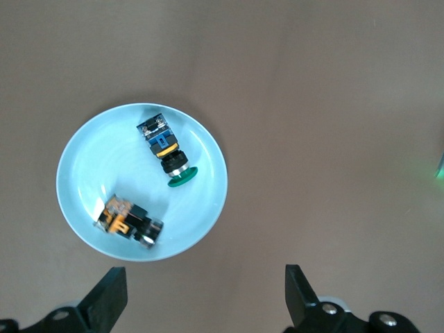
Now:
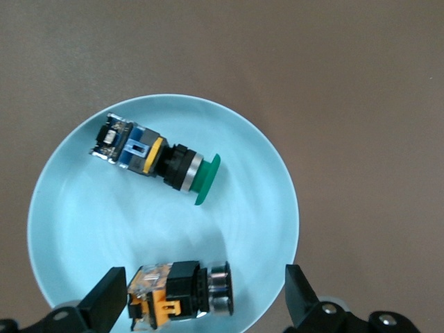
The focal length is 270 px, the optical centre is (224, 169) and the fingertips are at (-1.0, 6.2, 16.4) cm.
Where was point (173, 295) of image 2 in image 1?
[127, 222]
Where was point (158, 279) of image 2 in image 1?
[123, 209]
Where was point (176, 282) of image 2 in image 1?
[132, 217]
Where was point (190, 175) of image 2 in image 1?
[176, 172]
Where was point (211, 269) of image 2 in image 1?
[154, 222]
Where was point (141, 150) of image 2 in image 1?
[163, 143]
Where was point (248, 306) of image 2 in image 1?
[156, 249]
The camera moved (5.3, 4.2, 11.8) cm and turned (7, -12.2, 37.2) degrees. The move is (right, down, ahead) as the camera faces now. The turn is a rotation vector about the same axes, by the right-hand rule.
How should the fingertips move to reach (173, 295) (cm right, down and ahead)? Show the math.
Same point in image 1: (127, 222)
Lens distortion: small
Corrected for the turn = (127, 222) rotated by (-7, 12.2, -37.2) degrees = (243, 283)
Shift in x = 243 - 173 = 70 px
Pixels from centre = 243 - 224 = 19 px
Depth = (focal length × move right - pixels from centre × move ahead) / shift = (270 × 5.3 - 19 × 11.8) / 70 = (1431 - 224.2) / 70 = 1206.8 / 70 = 17.2 cm
Right of the camera = (x - centre x) × depth / focal length = (173 - 224) × 17.2 / 270 = -3.2 cm
Down from the camera = (y - centre y) × depth / focal length = (295 - 169) × 17.2 / 270 = 8.0 cm
Offset = (right, down, depth) - fingertips = (-3.2, 8.0, 17.2) - (-1.0, 6.2, 16.4) = (-2.2, 1.8, 0.8) cm
Would closing now pinch that exact spot? no
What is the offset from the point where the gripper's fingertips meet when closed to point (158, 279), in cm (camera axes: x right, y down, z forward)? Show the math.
Same point in image 1: (123, 209)
Lens distortion: small
Corrected for the turn = (123, 209) rotated by (-7, 12.2, -37.2) degrees = (232, 274)
Shift in x = 232 - 158 = 74 px
Pixels from centre = 232 - 224 = 8 px
Depth = (focal length × move right - pixels from centre × move ahead) / shift = (270 × 5.3 - 8 × 11.8) / 74 = (1431 - 94.4) / 74 = 1336.6 / 74 = 18.1 cm
Right of the camera = (x - centre x) × depth / focal length = (158 - 224) × 18.1 / 270 = -4.4 cm
Down from the camera = (y - centre y) × depth / focal length = (279 - 169) × 18.1 / 270 = 7.4 cm
Offset = (right, down, depth) - fingertips = (-4.4, 7.4, 18.1) - (-1.0, 6.2, 16.4) = (-3.4, 1.2, 1.7) cm
Would closing now pinch that exact spot? no
